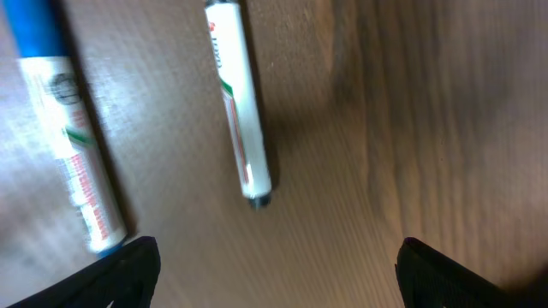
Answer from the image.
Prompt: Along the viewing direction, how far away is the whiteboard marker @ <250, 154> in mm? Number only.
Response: 139

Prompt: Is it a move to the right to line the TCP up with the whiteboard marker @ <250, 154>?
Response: No.

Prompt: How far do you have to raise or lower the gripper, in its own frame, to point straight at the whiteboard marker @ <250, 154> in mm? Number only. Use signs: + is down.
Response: -11

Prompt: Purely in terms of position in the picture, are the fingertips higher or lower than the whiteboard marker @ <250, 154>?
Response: Lower.

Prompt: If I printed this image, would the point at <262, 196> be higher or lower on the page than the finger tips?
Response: Higher.

